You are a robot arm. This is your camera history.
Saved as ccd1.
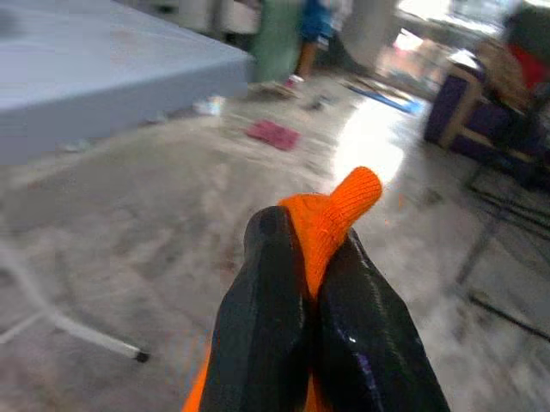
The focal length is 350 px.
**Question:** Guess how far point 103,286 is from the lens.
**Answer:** approx. 93.6 cm

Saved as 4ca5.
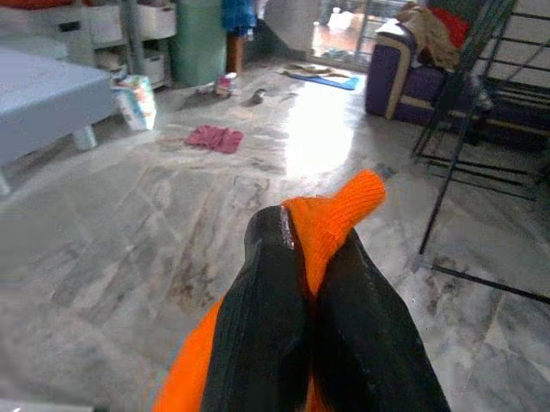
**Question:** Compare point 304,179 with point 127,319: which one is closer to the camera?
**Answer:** point 127,319

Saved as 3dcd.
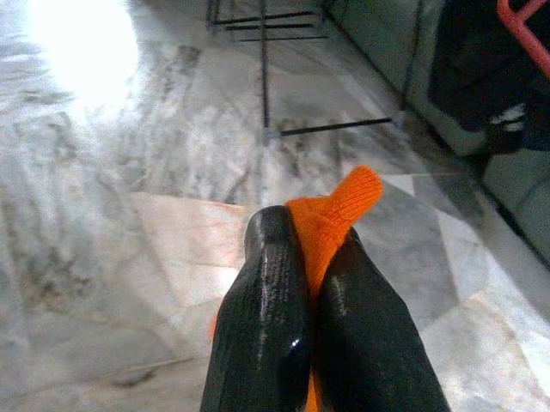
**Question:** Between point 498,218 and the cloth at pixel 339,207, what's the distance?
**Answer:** approx. 128.4 cm

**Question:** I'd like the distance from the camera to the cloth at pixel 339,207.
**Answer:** approx. 7.1 cm

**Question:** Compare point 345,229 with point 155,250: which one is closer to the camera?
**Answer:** point 345,229

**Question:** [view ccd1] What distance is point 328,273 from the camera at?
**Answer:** approx. 6.7 cm

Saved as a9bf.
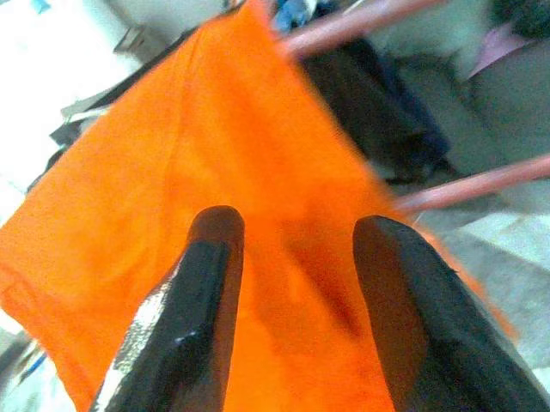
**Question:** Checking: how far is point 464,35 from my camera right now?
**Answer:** approx. 88.9 cm

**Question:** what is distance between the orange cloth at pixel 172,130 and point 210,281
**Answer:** approx. 9.5 cm

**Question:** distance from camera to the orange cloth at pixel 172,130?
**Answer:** approx. 14.2 cm

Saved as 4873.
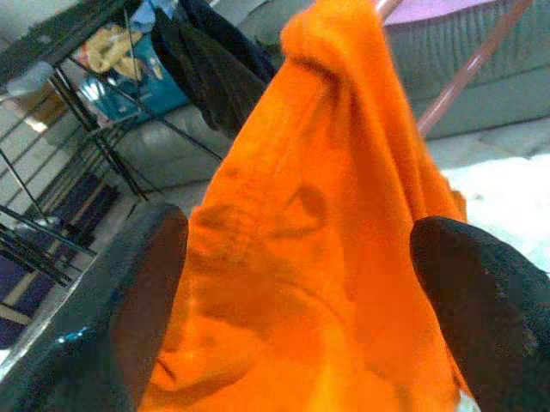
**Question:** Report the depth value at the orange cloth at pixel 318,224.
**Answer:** approx. 12.5 cm

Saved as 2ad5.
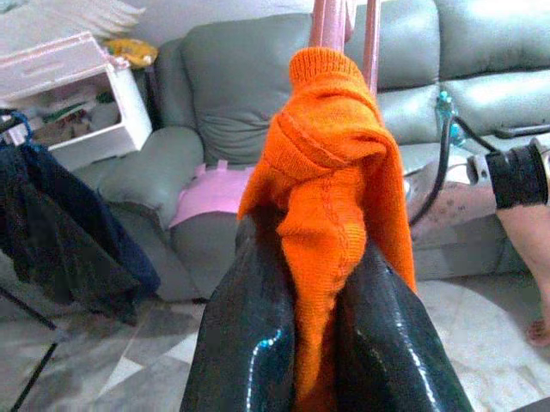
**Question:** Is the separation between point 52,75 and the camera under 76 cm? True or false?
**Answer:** false

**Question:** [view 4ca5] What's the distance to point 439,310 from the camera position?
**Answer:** approx. 106.1 cm

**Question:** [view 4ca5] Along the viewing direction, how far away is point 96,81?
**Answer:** approx. 39.6 cm

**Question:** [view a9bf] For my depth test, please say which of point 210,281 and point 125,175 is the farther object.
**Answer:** point 125,175

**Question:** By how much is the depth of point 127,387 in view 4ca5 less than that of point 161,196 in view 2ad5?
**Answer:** 25.6 cm

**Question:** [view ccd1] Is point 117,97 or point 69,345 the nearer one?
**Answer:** point 117,97

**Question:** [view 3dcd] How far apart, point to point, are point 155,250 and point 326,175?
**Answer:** approx. 58.2 cm

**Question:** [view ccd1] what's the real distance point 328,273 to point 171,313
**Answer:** approx. 94.0 cm

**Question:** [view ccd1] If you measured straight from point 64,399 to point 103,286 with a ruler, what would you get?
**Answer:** approx. 27.1 cm

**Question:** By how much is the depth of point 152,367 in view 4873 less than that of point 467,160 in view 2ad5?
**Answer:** 25.1 cm

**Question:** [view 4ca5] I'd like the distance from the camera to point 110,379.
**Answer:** approx. 82.1 cm

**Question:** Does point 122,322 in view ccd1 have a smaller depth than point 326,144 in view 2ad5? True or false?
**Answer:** false

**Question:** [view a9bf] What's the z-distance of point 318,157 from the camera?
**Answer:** approx. 13.0 cm

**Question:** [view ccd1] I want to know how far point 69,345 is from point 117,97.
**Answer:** approx. 76.6 cm

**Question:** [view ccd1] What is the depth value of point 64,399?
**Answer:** approx. 76.7 cm

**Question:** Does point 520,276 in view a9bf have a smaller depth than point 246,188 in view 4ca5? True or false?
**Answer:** true

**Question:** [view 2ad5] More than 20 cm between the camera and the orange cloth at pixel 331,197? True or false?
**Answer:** false

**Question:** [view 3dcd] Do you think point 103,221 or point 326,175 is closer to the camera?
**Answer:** point 103,221

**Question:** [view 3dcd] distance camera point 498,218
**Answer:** approx. 113.8 cm

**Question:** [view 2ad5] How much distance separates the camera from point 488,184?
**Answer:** approx. 30.9 cm

